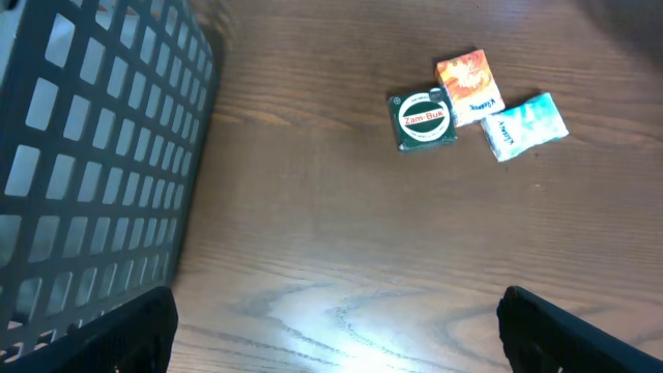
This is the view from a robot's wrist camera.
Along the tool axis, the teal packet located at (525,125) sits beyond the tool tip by 0.28 meters.
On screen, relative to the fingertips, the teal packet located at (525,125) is higher.
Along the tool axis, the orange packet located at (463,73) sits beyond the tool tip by 0.32 meters.
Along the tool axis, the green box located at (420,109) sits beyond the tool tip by 0.30 meters.
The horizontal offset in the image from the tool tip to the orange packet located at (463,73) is 0.14 meters right.
